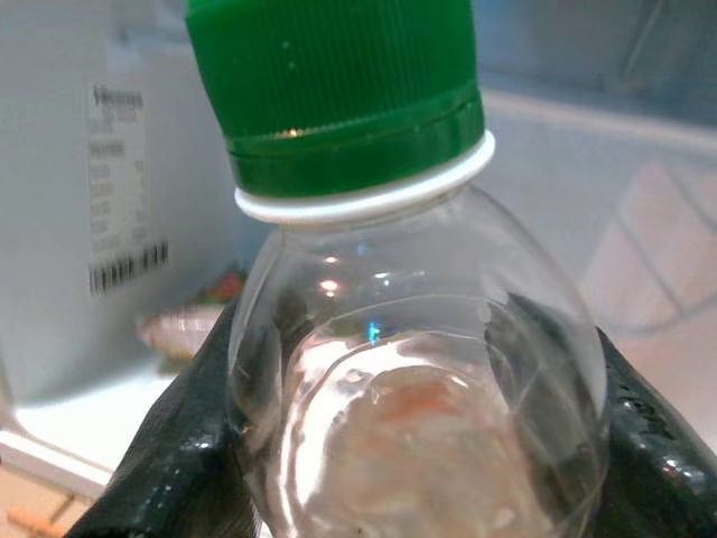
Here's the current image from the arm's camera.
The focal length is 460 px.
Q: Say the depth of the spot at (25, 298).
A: 23.2 cm
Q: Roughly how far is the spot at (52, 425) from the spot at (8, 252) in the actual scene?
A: 8.9 cm
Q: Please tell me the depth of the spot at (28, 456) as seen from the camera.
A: 21.6 cm
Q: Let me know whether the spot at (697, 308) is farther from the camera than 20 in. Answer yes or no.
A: no
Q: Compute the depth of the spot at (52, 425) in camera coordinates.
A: 22.9 cm
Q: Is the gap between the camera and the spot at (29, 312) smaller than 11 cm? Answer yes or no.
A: no
